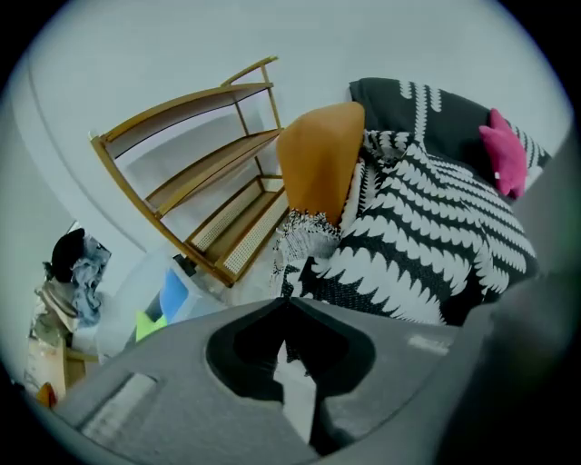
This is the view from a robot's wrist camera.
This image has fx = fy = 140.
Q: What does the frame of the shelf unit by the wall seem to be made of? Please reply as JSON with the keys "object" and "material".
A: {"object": "shelf unit frame", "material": "wood or bamboo"}
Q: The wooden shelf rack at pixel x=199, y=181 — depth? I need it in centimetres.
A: About 33.8 cm
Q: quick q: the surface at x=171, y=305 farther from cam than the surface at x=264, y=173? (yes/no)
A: No
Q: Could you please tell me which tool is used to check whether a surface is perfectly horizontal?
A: A spirit level
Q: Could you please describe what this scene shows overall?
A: This is a tilted, wide-angle view of a room with pale walls, with part of a dark gripper at the bottom. A shelf unit stands against the wall beside seating draped with a patterned throw and some cushions. A pile of clothes or fabric can be seen on the left.
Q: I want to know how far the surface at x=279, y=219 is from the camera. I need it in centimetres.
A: About 78.0 cm
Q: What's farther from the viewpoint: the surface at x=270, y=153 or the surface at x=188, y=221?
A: The surface at x=270, y=153
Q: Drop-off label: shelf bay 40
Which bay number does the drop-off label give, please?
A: Bay 40
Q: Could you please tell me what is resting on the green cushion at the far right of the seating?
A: The cushion at the far right is actually pink, and nothing appears to be resting on it.
